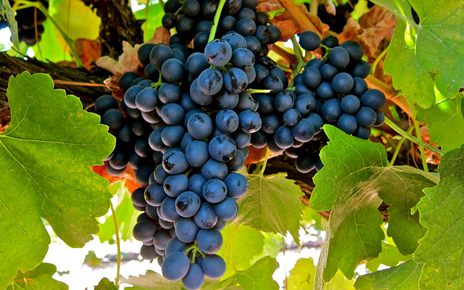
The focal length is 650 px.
**Question:** Which has more distance from the camera: the grape leaf at column 363, row 201 or the single grape at column 175, row 266?
**Answer:** The more distant is the grape leaf.

**Question:** How far away from the viewer does the green stem at column 117, row 243 sit?
**Answer:** Depth: 17.2 in.

**Question:** Find the real distance, not the image one, between the single grape at column 175, row 266 and the grape leaf at column 363, row 201.
**Answer:** I get 5.2 in.

